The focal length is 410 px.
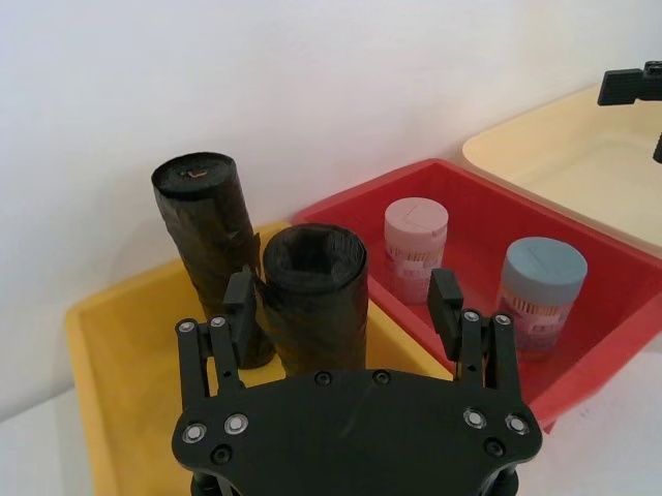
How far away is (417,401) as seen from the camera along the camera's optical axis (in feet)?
0.373

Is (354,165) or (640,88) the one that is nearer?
(640,88)

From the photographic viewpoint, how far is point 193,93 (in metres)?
0.287

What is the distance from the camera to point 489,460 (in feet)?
0.322

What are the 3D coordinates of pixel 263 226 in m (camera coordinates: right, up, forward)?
(-0.058, 0.013, 0.342)

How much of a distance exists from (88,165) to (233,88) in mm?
113

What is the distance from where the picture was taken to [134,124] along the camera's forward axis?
0.272 m

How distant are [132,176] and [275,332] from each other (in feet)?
0.591

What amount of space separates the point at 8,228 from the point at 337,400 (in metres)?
0.248

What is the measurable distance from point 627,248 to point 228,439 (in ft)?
0.961

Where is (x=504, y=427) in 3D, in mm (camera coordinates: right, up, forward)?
(45, -48, 105)

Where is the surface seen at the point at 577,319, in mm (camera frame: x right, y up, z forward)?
(186, -59, 308)

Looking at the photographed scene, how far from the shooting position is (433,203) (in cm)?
32.0

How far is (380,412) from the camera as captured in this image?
0.364 feet

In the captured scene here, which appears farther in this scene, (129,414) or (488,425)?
(129,414)

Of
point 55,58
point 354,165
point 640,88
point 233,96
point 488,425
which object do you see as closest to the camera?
point 488,425

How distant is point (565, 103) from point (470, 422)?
522 mm

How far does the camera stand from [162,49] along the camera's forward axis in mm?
266

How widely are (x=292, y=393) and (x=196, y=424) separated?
27mm

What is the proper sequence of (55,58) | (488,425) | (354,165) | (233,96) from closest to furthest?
(488,425) < (55,58) < (233,96) < (354,165)

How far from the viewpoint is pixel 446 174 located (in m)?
0.394

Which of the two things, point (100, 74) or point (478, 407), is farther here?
point (100, 74)

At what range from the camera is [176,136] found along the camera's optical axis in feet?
0.952
